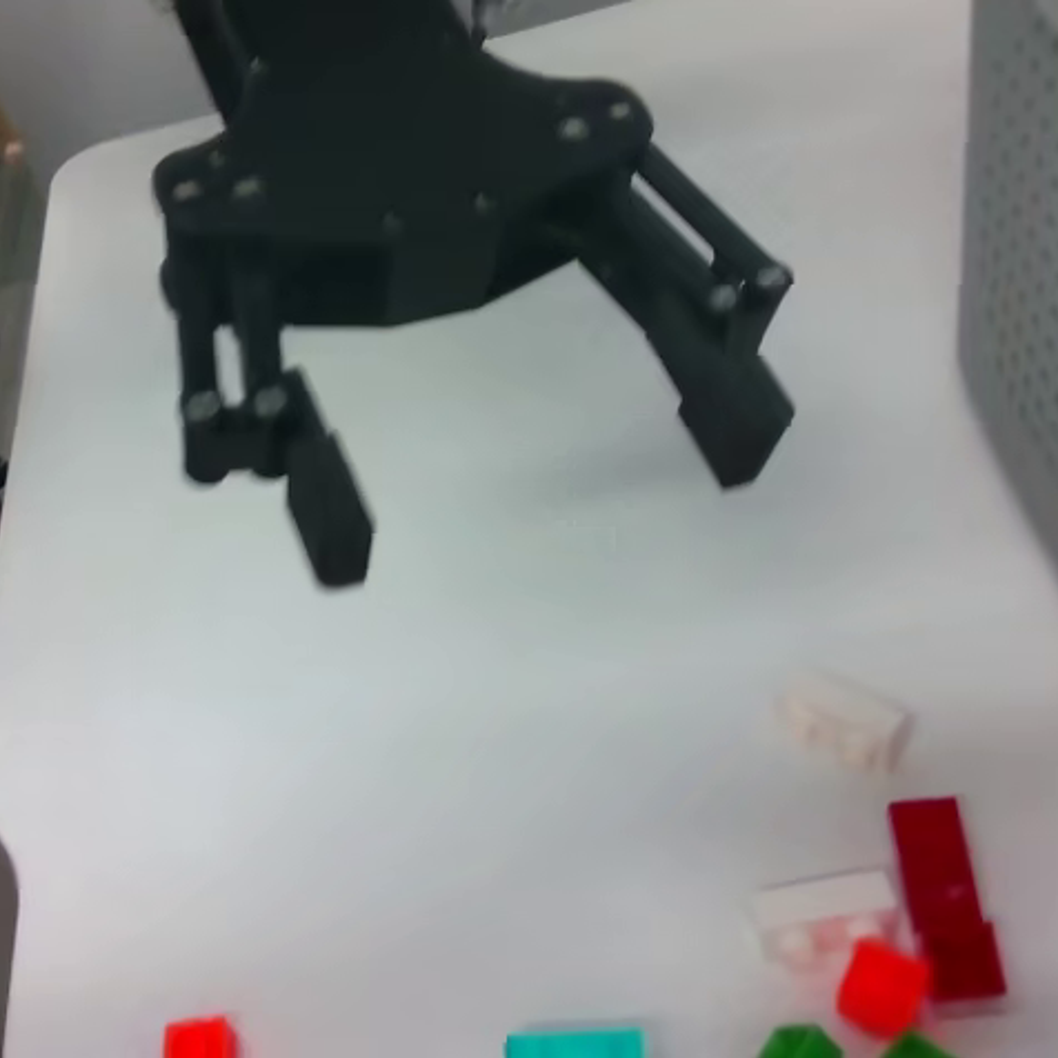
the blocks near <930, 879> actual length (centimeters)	4.7
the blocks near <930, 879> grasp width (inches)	0.6
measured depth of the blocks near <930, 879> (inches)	12.2
